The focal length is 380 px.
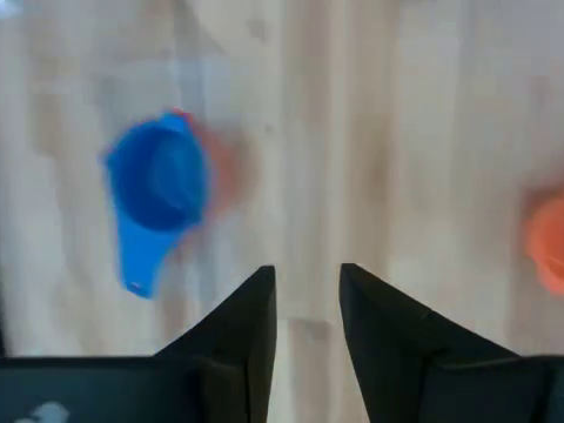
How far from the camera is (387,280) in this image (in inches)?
11.91

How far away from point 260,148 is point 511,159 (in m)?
0.183

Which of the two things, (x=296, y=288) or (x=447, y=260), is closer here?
(x=447, y=260)

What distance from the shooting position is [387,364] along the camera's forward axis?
0.239 ft

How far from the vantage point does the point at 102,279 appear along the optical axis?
14.37 inches

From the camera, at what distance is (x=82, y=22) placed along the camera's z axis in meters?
0.325

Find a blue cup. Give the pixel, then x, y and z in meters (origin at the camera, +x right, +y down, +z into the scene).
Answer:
[161,187], at (-0.095, -0.019, 0.296)

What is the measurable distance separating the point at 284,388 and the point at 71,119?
0.313 metres

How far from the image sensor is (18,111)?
0.356 metres

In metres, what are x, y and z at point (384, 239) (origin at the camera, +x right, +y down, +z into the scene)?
(0.080, 0.022, 0.298)

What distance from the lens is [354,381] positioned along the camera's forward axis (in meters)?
0.323

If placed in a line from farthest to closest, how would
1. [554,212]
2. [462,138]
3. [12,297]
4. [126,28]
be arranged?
[12,297]
[126,28]
[462,138]
[554,212]

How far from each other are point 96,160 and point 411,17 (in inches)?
11.27

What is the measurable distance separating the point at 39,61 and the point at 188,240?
8.45 inches

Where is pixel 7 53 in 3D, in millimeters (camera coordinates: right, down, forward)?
(-257, -148, 347)

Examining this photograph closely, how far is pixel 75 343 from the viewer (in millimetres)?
387

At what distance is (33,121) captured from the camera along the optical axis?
1.160 ft
